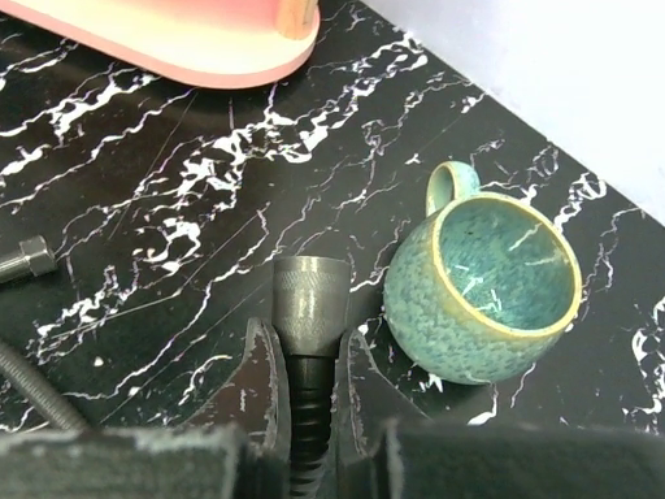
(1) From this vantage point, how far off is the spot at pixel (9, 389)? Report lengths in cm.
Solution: 26.7cm
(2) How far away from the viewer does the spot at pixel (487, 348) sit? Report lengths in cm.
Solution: 26.8cm
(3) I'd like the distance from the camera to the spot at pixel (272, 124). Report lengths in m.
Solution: 0.410m
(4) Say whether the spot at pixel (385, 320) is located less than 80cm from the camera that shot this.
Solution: Yes
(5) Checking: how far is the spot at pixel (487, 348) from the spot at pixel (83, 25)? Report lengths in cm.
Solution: 36.5cm
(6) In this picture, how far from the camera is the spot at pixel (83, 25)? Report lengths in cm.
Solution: 38.1cm
